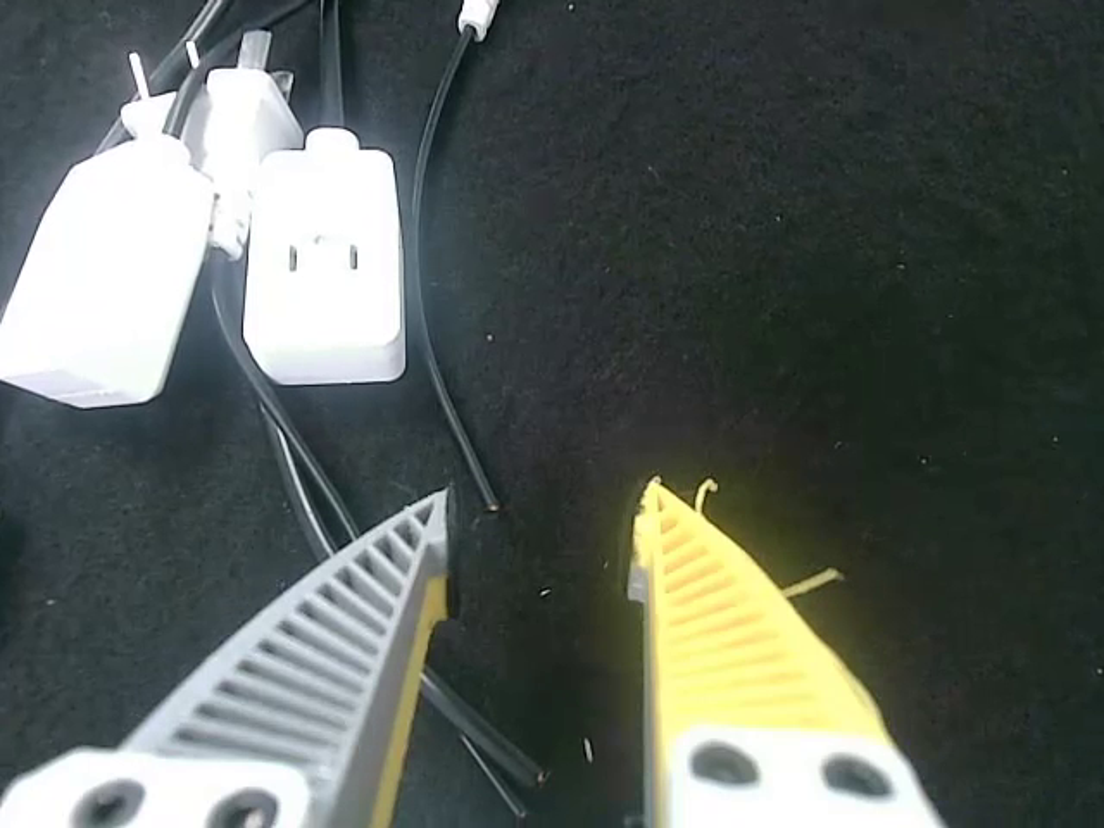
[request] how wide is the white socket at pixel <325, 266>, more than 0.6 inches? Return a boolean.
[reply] true
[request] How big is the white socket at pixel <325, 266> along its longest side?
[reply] 2.3 inches
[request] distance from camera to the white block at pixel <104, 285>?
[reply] 5.9 inches
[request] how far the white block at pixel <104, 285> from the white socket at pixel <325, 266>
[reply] 1.6 inches
